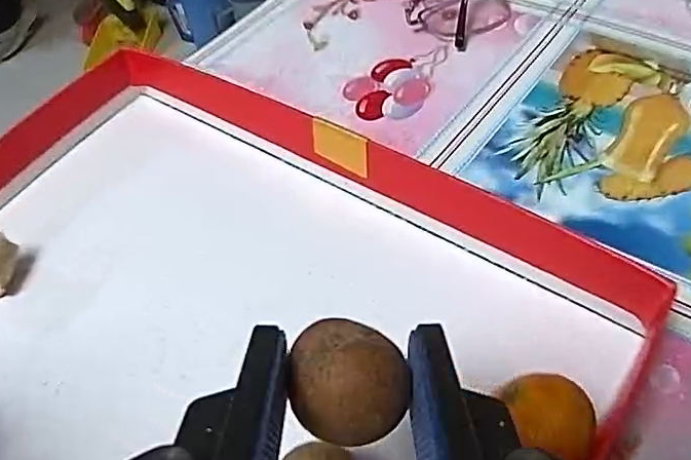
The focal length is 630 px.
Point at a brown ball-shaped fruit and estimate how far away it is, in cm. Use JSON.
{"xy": [351, 383], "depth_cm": 10.3}
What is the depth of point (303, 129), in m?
0.230
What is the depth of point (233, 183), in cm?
24.4
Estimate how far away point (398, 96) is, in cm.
28.3
